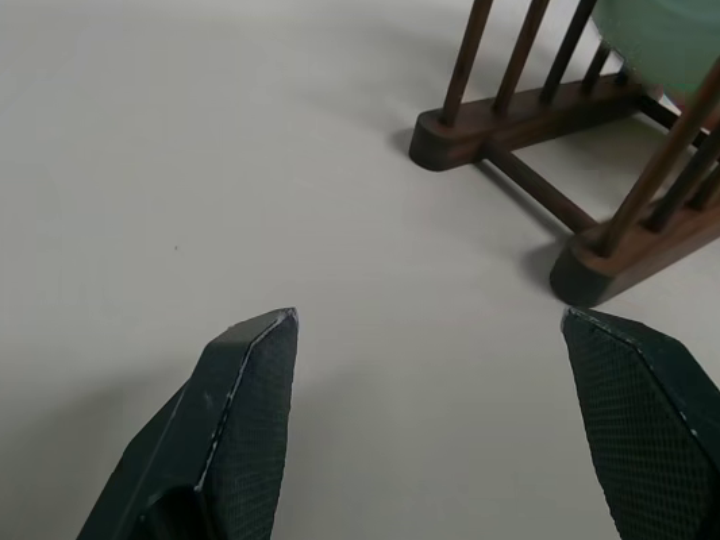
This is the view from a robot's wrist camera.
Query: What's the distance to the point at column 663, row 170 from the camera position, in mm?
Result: Around 182 millimeters.
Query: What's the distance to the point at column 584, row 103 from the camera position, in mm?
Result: Around 292 millimeters.
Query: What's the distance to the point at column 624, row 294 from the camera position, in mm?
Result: Around 219 millimeters.
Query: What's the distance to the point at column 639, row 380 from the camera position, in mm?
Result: Around 73 millimeters.
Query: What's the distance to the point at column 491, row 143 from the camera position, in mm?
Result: Around 254 millimeters.
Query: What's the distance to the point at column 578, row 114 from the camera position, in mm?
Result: Around 296 millimeters.
